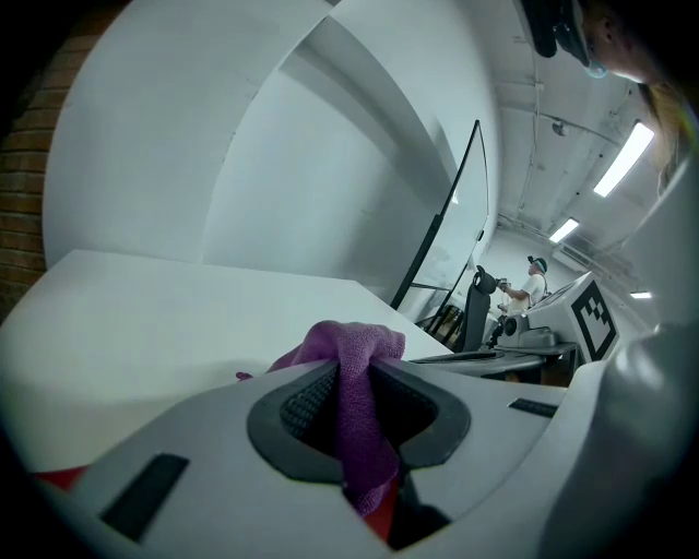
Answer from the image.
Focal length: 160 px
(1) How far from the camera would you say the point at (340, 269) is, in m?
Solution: Roughly 0.809 m from the viewpoint.
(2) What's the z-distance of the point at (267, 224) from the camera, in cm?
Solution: 49.1 cm, roughly.
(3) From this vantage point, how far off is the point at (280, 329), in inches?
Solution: Somewhere near 9.4 in.
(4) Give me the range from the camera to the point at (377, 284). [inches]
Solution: Its depth is about 43.3 in.
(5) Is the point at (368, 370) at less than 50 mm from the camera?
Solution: no
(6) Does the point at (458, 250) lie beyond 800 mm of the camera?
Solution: yes
